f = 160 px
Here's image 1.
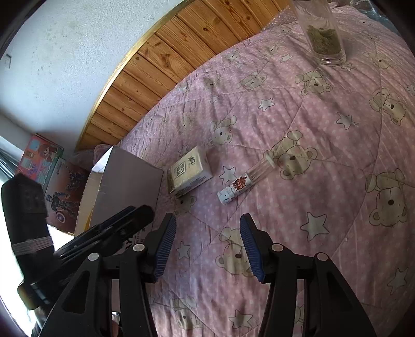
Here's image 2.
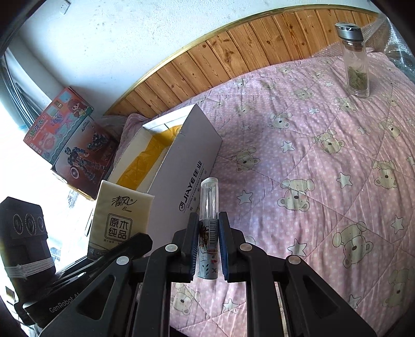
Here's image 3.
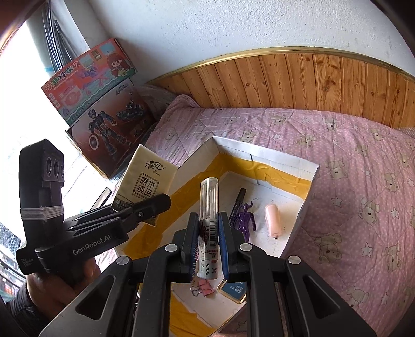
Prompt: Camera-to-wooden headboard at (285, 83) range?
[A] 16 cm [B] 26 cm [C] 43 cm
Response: C

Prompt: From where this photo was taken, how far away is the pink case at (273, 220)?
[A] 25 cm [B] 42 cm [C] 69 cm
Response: A

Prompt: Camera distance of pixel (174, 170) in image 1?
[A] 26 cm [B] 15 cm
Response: A

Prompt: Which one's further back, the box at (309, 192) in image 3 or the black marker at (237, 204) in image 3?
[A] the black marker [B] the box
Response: A

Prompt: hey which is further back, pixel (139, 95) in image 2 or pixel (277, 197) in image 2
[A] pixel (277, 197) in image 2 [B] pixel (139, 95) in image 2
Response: B

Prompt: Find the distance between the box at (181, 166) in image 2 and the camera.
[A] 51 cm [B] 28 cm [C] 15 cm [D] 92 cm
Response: B

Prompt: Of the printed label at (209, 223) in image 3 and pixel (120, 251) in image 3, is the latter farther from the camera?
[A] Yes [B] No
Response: A

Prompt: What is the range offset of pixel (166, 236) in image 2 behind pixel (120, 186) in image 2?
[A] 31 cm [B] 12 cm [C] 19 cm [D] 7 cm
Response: B

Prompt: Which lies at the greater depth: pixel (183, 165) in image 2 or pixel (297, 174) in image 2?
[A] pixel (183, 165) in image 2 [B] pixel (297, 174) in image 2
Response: A

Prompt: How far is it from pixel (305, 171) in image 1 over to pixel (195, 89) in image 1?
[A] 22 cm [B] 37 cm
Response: B

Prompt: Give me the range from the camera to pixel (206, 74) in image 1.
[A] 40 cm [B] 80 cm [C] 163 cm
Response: A

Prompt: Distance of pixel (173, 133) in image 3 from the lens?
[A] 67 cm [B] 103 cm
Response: A

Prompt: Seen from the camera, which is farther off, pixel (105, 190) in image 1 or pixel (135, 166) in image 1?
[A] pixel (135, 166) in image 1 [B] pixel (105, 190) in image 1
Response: A

